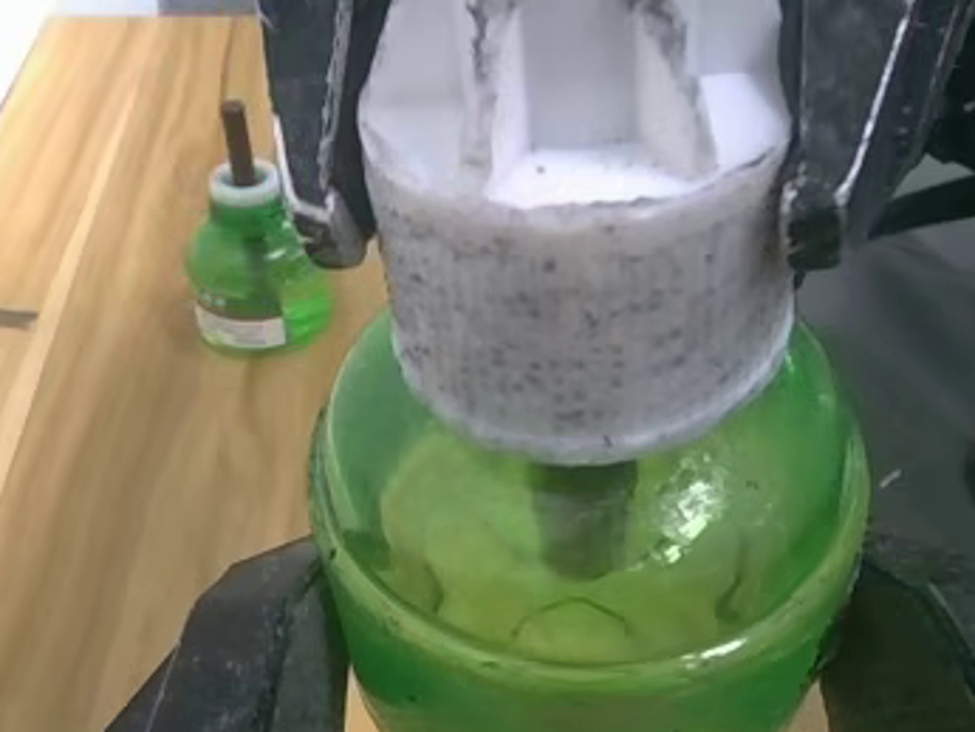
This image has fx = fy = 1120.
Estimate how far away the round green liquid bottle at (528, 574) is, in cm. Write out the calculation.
Physical size ≈ 3.7 cm
Opposite edges: (329, 569), (849, 583)
Apparent size = √((849 − 329)² + (583 − 569)²) = 520 px
Depth = focal length × physical size ÷ apparent size = 1120 × 3.7 ÷ 520 = 8.0 cm
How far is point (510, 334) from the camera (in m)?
0.061
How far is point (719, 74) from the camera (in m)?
0.057
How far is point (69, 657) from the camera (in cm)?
26.4
